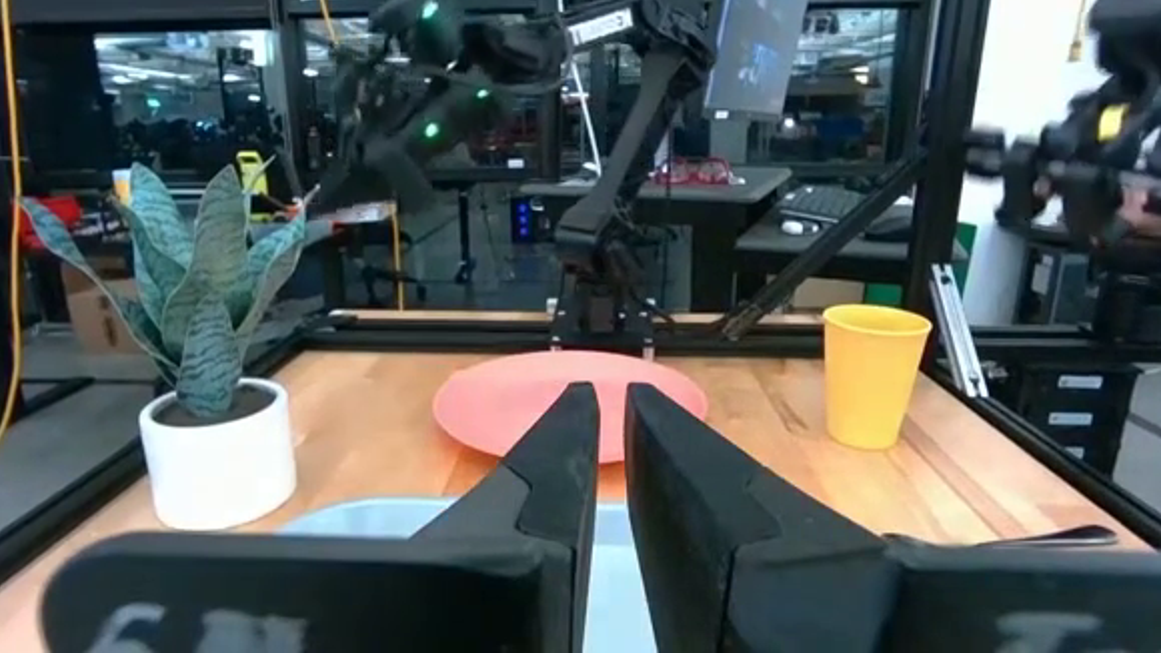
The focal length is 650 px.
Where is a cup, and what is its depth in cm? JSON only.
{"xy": [875, 335], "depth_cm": 51.1}
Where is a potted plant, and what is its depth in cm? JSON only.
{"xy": [217, 423], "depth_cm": 44.7}
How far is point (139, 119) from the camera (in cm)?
352.5
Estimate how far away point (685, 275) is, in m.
1.198
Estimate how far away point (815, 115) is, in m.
3.656
